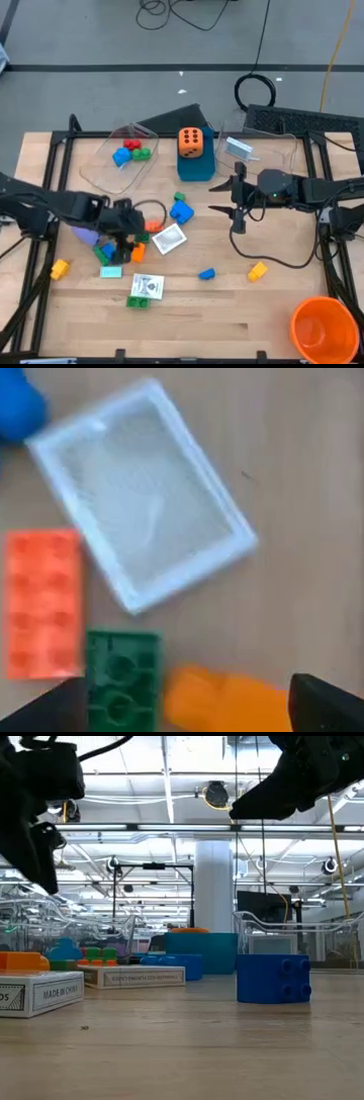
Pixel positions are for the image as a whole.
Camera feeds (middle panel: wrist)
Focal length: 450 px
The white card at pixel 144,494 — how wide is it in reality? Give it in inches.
2.6 in.

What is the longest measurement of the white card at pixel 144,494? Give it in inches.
3.7 in.

